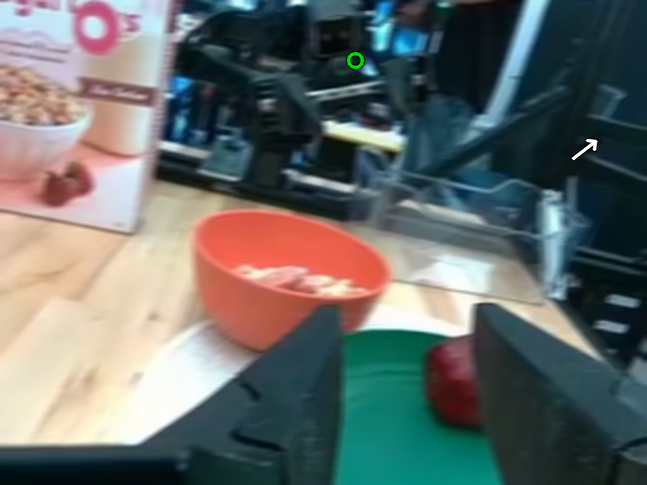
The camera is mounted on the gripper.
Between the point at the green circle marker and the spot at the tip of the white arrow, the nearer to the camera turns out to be the point at the green circle marker.
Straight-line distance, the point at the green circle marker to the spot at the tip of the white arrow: 56.3 centimeters.
